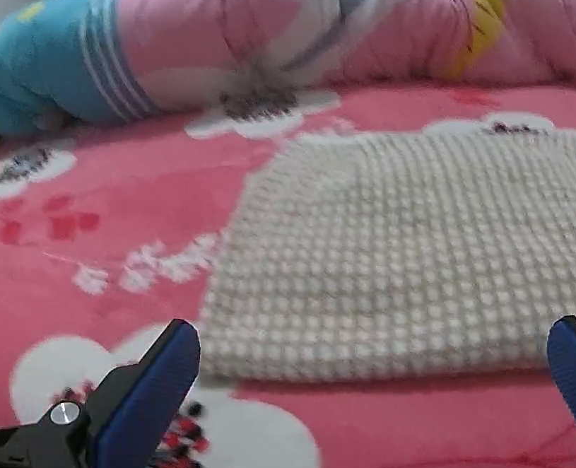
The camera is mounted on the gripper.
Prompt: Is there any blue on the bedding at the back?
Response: Yes, at the left end

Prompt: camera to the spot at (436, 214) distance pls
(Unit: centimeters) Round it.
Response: Around 32 centimetres

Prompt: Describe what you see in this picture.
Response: A pale, bumpy-textured cloth lies on a pink floral bed covering, with rolled pink and blue bedding behind it and dark gripper fingertips at the lower edges.

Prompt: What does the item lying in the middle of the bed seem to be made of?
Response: Textured woven or knitted fabric

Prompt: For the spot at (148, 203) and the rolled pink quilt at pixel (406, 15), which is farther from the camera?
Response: The rolled pink quilt at pixel (406, 15)

